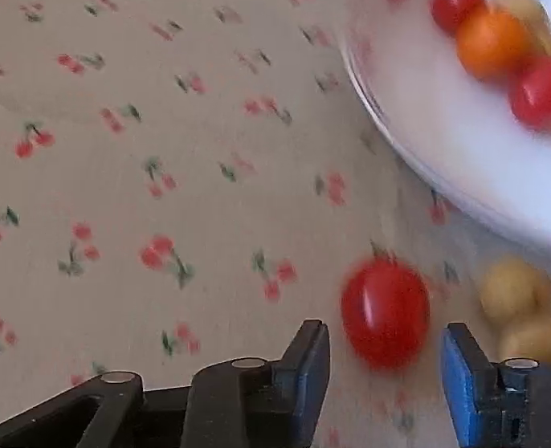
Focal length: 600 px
<question>Roughly how far is point (119, 425) from the loose red tomato located at (386, 310) in the actual scene, in inches? Roughly is fine.</question>
<answer>5 in</answer>
<question>Figure out whether the loose red tomato located at (386, 310) or point (364, 8) is nearer the camera.</question>
<answer>the loose red tomato located at (386, 310)</answer>
<question>Quick one: depth of point (132, 287), in inches? Roughly is fine.</question>
<answer>8 in</answer>
<question>Please tell me the depth of point (55, 434) as seen from the camera. Use inches. Roughly is fine.</question>
<answer>3 in</answer>
<question>Depth to point (116, 440), please. Use inches. Roughly is fine.</question>
<answer>3 in</answer>
